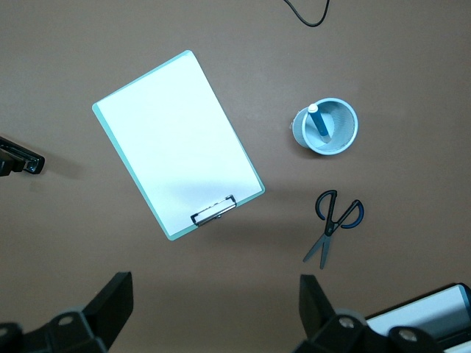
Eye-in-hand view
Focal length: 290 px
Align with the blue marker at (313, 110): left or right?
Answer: right
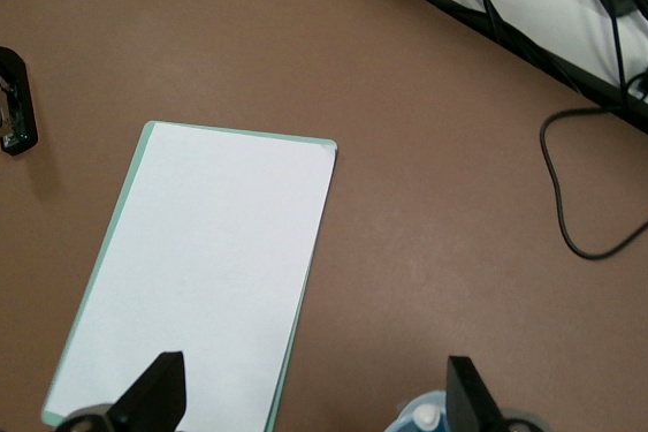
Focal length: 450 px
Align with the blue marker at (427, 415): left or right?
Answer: right
